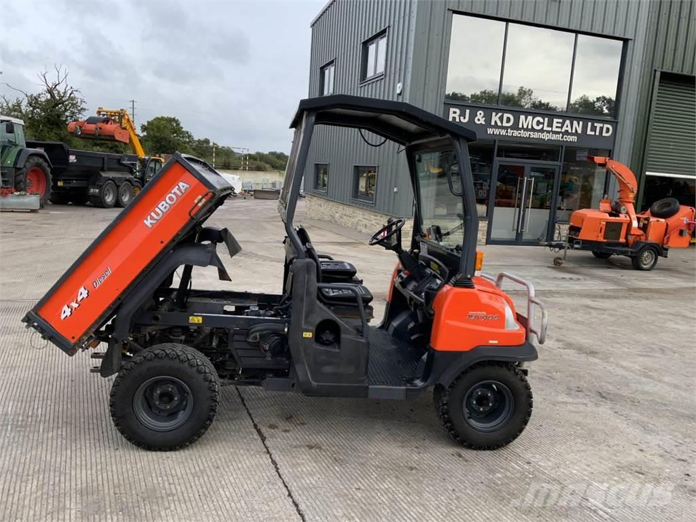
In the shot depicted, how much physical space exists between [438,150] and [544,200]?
12.1 metres

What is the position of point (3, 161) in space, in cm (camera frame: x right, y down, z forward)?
(-999, -288, 1573)

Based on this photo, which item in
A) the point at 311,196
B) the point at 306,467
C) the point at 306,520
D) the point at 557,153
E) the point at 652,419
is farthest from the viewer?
the point at 311,196

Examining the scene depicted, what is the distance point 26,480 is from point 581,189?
50.2 ft

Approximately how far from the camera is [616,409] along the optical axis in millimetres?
4516

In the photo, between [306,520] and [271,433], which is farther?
[271,433]

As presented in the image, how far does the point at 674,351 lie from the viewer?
20.4 feet

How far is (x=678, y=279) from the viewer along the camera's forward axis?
11.2 metres

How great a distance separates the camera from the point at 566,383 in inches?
198

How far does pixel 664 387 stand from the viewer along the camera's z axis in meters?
5.05

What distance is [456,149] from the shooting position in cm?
363

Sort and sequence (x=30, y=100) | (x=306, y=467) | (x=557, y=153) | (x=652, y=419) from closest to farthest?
(x=306, y=467) < (x=652, y=419) < (x=557, y=153) < (x=30, y=100)

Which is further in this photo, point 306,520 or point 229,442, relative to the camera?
point 229,442

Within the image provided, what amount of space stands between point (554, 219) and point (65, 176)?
52.5 ft

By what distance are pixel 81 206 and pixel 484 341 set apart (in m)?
19.7

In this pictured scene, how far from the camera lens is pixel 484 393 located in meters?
3.68

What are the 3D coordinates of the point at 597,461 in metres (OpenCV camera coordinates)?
(1.67, 1.34, 3.63)

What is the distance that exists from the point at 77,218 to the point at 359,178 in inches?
327

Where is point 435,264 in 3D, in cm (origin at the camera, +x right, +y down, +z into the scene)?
(67, 2, 418)

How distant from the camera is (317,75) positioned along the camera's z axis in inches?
833

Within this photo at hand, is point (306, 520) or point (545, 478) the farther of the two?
point (545, 478)

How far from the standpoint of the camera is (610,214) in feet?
39.0

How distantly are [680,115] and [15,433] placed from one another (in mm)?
18490
